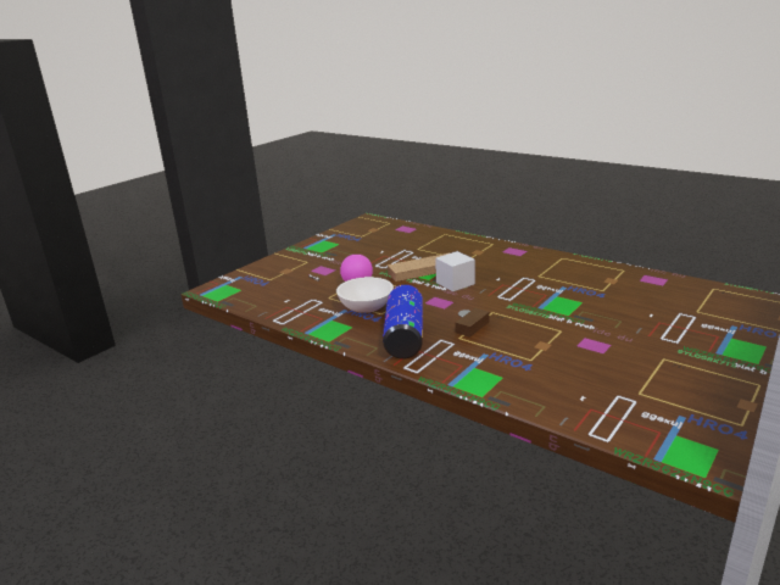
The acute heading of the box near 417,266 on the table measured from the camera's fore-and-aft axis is 71 deg.
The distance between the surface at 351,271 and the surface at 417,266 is 12 cm.
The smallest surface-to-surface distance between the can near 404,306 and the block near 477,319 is 5 cm.
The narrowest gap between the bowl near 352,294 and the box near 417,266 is 6 cm.
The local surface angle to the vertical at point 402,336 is 0 deg.
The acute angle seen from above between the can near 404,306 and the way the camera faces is 4 deg.
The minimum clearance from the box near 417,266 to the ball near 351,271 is 4 cm.
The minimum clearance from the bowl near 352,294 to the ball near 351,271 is 2 cm.
